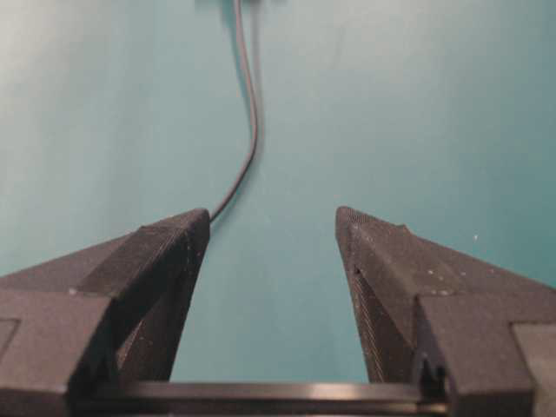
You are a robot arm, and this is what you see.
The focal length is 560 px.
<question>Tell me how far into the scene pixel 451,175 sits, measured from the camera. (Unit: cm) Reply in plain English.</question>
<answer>In this image, the depth of pixel 451,175 is roughly 31.2 cm.</answer>
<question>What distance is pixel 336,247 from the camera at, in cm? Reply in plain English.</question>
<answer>From the lens, pixel 336,247 is about 29.2 cm away.</answer>
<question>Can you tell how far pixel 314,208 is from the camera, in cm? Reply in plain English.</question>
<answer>Pixel 314,208 appears at a camera distance of 30.6 cm.</answer>
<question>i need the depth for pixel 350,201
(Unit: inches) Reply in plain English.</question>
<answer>In camera coordinates, pixel 350,201 has a depth of 12.1 in.</answer>
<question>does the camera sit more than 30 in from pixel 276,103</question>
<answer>Nope.</answer>
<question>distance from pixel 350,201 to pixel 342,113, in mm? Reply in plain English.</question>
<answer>Pixel 342,113 lies at a distance from pixel 350,201 of about 65 mm.</answer>
